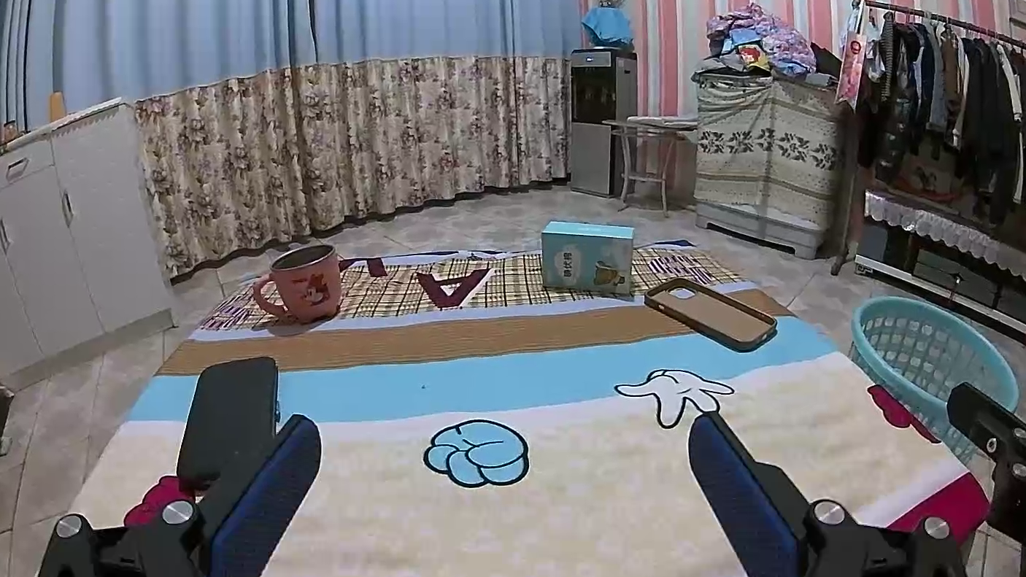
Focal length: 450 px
The brown phone case has a depth from the camera of 45.6 cm.
Side to side, the width of the light blue carton is about 10.5 cm.
